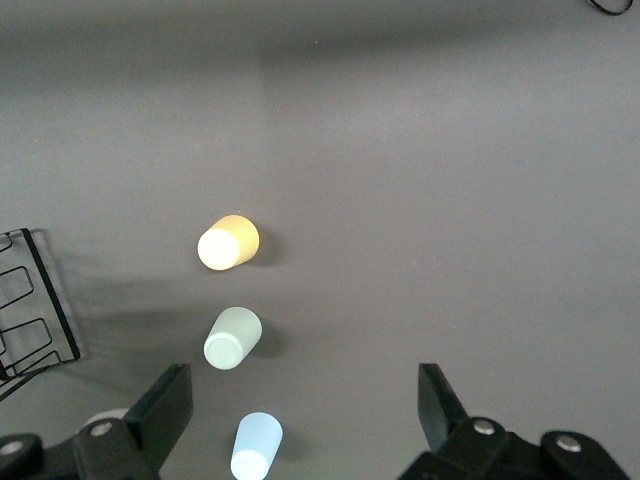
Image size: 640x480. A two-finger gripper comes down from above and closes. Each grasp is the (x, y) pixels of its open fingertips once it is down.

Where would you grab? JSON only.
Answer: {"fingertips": [[212, 219], [245, 268]]}

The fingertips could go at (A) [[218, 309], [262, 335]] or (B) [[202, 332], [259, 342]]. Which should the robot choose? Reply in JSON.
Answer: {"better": "B", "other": "slips"}

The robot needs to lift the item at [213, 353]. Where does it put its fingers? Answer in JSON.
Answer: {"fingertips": [[207, 325], [254, 353]]}

